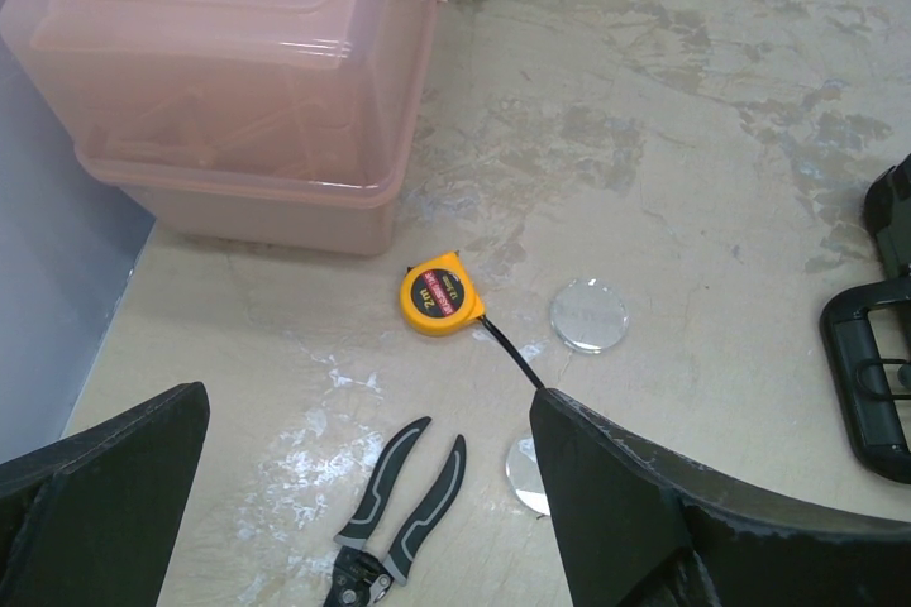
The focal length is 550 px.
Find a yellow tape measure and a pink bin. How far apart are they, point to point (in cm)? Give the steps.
Yellow tape measure: at (442, 304), depth ≈ 41.1 cm
Pink bin: at (233, 104), depth ≈ 28.9 cm
Difference in the image plane ≈ 16.1 cm
Depth difference = 41.1 - 28.9 = 12.2 cm
Total distance = sqrt(difference in the image plane^2 + depth difference^2) = sqrt(16.1^2 + 12.2^2) = 20.2 cm
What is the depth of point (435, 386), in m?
0.409
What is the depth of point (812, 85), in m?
0.492
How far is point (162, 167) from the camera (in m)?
0.344
